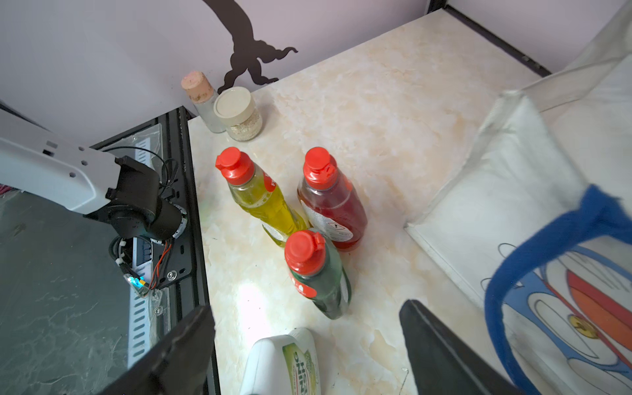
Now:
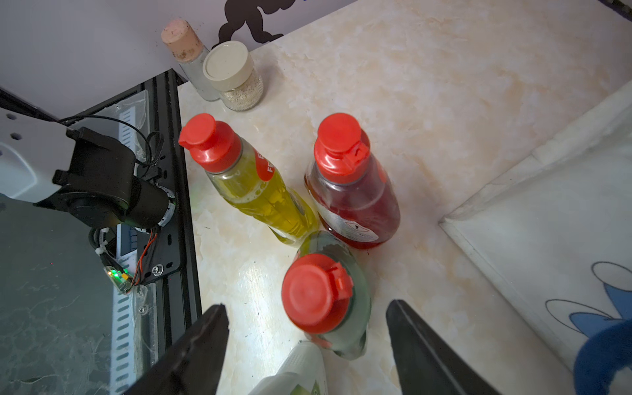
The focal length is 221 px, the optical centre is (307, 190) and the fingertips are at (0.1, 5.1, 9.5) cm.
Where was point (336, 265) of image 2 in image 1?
[316, 233]
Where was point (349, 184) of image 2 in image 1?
[325, 190]
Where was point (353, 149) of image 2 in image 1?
[325, 167]
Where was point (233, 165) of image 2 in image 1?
[249, 180]
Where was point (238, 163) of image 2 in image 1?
[252, 179]
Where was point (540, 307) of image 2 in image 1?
[478, 287]
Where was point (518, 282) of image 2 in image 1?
[462, 269]
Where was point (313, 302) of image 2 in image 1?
[303, 250]
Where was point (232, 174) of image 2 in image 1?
[248, 186]
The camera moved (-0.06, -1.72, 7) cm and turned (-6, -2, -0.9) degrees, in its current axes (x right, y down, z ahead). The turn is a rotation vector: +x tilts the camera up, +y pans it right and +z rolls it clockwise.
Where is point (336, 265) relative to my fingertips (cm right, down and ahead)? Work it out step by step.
Same point in image 1: (316, 233)
Lens distortion: small
Without the rotation = (316, 233) rotated by (6, 2, 0.9) degrees = (323, 210)
Disparity in y = 210 - 265 = -55 px
Pixels from centre = 210 - 190 = 20 px
Depth = (focal length × move down - pixels from centre × move ahead) / disparity = (221 × (-1.72) - 20 × 7) / (-55) = (-380.12 - 140) / (-55) = -520.12 / (-55) = 9.5 cm
Right of the camera ≈ 1.2 cm
Down from the camera ≈ 3.0 cm
Offset = (right, down, depth) - fingertips = (1.2, 3.0, 9.5) - (0.1, 5.1, 9.5) = (1.1, -2.1, 0.0) cm
Would the fingertips close on that exact spot? no
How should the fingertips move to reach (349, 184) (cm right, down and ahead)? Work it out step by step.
Same point in image 1: (325, 190)
Lens distortion: small
Without the rotation = (325, 190) rotated by (6, 2, 0.9) degrees = (333, 167)
Disparity in y = 167 - 184 = -17 px
Pixels from centre = 167 - 190 = -23 px
Depth = (focal length × move down - pixels from centre × move ahead) / disparity = (221 × (-1.72) - (-23) × 7) / (-17) = (-380.12 - (-161)) / (-17) = -219.12 / (-17) = 12.9 cm
Right of the camera = (x - centre x) × depth / focal length = (349 - 307) × 12.9 / 221 = 2.5 cm
Down from the camera = (y - centre y) × depth / focal length = (184 - 190) × 12.9 / 221 = -0.4 cm
Offset = (right, down, depth) - fingertips = (2.5, -0.4, 12.9) - (0.1, 5.1, 9.5) = (2.4, -5.5, 3.4) cm
Would the fingertips close on that exact spot? no
